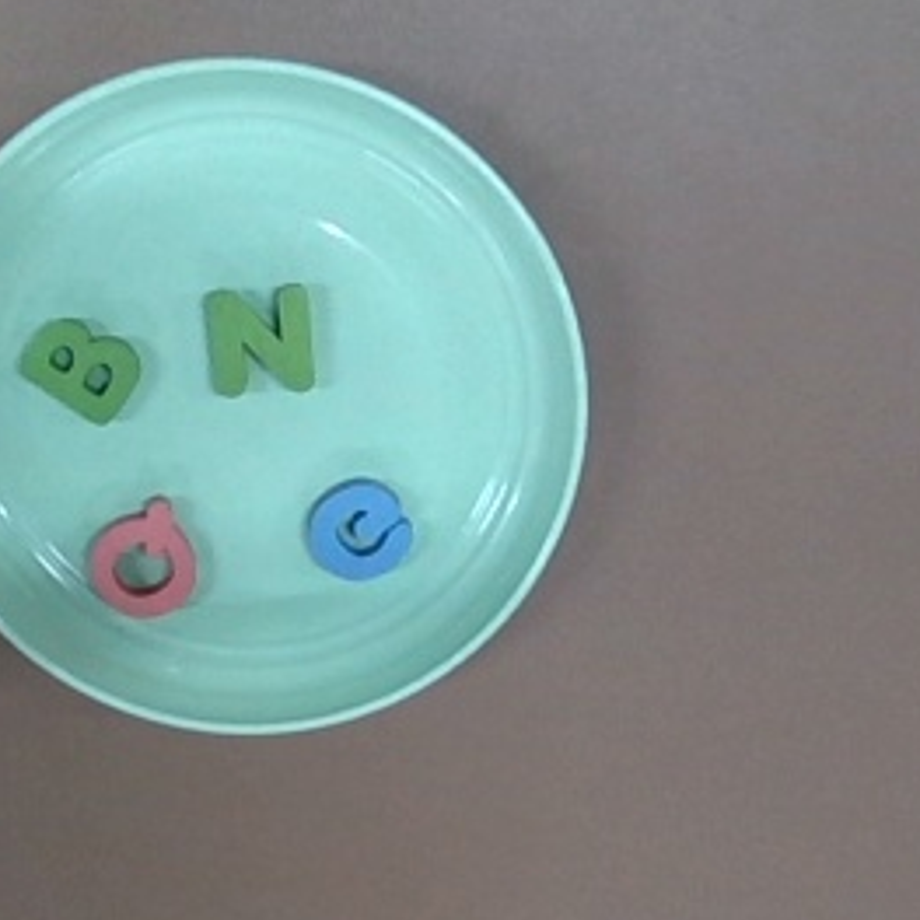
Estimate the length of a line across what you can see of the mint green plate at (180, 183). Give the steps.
Real size ≈ 19.8 cm
Opposite edges: (243, 61), (243, 729)
Apparent size = 729 - 61 = 668 px
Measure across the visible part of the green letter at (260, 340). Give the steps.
Real size ≈ 3.1 cm
Opposite edges: (207, 345), (312, 336)
Apparent size = sqrt((312 - 207)^2 + (345 - 336)^2) = 105 px
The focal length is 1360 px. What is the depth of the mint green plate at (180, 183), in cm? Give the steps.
Depth = focal length * real size / apparent size = 1360 * 19.8 / 668 = 40.3 cm
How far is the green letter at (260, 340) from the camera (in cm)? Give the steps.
Depth = focal length * real size / apparent size = 1360 * 3.1 / 105 = 40.2 cm
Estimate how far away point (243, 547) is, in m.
0.426
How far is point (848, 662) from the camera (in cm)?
46.1
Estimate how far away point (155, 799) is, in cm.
45.8
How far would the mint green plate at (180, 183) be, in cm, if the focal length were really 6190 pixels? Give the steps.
Depth = focal length * real size / apparent size = 6190 * 19.8 / 668 = 183.5 cm
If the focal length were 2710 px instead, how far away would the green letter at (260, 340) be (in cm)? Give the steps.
Depth = focal length * real size / apparent size = 2710 * 3.1 / 105 = 80.0 cm
